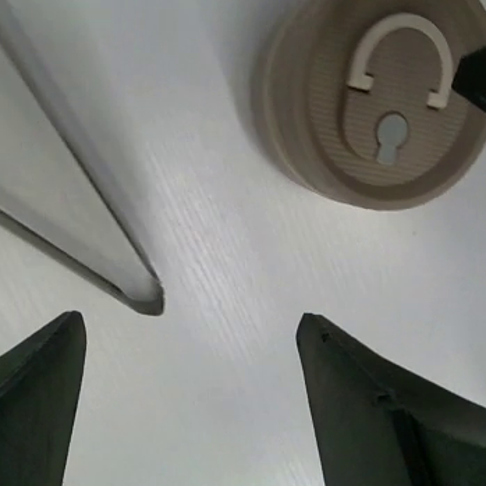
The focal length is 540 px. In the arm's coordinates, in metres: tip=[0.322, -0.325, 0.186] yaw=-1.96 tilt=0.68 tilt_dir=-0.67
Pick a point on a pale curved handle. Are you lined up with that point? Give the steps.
Pale curved handle: at (359, 80)
Going straight down, the gripper lands at: (134, 227)
Gap right in the picture ≈ 0.100 m
Gap up in the picture ≈ 0.079 m
Picture right, in the arm's axes = (cos(yaw), sin(yaw)) = (cos(-1.96), sin(-1.96)) = (-0.379, -0.925)
Picture up, in the arm's axes = (-sin(yaw), cos(yaw)) = (0.925, -0.379)
Move = gap right · picture right + gap up · picture up = 0.100 · (-0.379, -0.925) + 0.079 · (0.925, -0.379) = (0.035, -0.122) m
New position = tip + move = (0.322, -0.325) + (0.035, -0.122) = (0.357, -0.447) m
Length of the move = √(0.035² + (-0.122)²) = 0.127 m
Lined up (within 0.02 m)? 0.127 ≥ 0.02, so no
